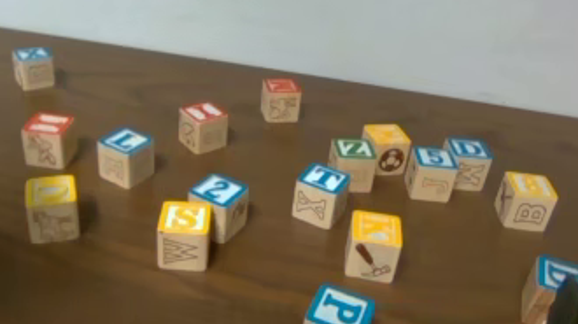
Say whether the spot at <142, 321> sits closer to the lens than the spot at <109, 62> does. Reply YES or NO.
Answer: YES
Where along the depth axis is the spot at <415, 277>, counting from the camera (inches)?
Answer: 14.5 in
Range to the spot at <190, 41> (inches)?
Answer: 24.6 in
